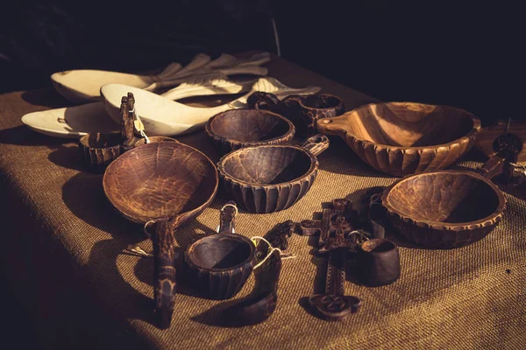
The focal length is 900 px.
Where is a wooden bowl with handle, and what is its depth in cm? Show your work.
Position in the image: (162, 202)
Edges: (160, 143), (164, 326)
Span in the image = √((164 − 160)² + (326 − 143)²) = 183 px
True span ≈ 21.6 cm
Depth = focal length × true span ÷ span in the image = 900 × 21.6 ÷ 183 = 106.2 cm
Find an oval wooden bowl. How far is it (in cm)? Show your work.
Position in the image: (405, 136)
Edges: (319, 130), (473, 137)
Span in the image = √((473 − 319)² + (137 − 130)²) = 154 px
True span ≈ 19.5 cm
Depth = focal length × true span ÷ span in the image = 900 × 19.5 ÷ 154 = 114.0 cm
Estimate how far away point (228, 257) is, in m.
0.92
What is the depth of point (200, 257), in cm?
91.8
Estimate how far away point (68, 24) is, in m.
1.51
